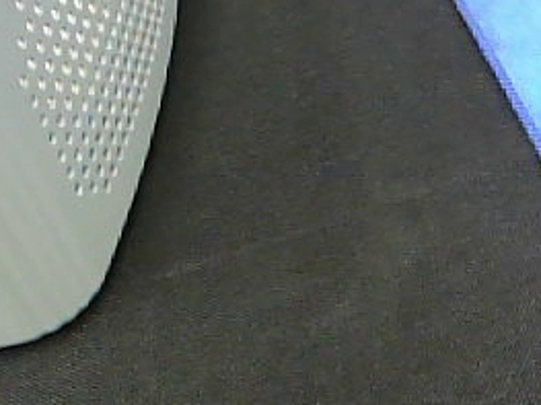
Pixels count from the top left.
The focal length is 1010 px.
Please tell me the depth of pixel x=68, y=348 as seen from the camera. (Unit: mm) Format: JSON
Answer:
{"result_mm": 457}
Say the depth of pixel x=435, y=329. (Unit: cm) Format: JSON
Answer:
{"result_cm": 42.4}
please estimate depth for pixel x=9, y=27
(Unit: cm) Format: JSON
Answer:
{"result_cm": 38.2}
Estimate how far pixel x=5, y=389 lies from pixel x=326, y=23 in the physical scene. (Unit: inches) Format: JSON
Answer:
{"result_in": 10.4}
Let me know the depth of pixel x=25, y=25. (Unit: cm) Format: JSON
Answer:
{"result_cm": 39.4}
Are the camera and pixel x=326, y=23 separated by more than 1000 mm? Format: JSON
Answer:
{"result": false}
